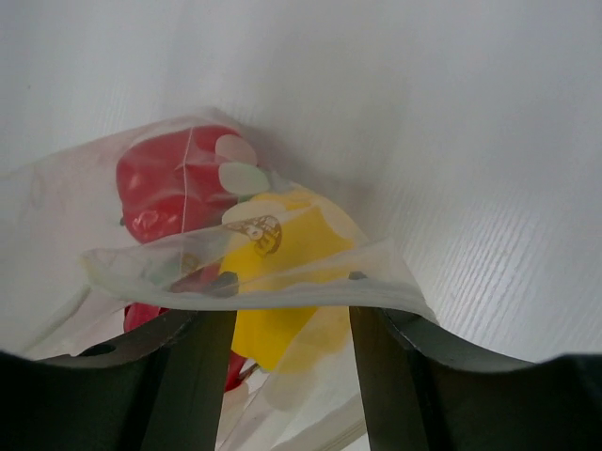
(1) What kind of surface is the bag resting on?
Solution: A plain, pale grey or white surface
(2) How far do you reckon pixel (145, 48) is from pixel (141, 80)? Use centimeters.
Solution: 2.4 centimeters.
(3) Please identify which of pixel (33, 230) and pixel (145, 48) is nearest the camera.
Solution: Pixel (145, 48).
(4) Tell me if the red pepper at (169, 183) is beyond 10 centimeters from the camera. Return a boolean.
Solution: True
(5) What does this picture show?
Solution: Two black gripper fingers are at the edge of a clear plastic bag holding red and yellow peppers on a pale surface.
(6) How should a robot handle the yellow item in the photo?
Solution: Grip it gently so that it doesn't get bruised or crushed.
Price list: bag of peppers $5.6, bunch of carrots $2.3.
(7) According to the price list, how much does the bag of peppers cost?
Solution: The bag of peppers costs $5.6.
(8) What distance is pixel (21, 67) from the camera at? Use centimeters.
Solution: 32.4 centimeters.
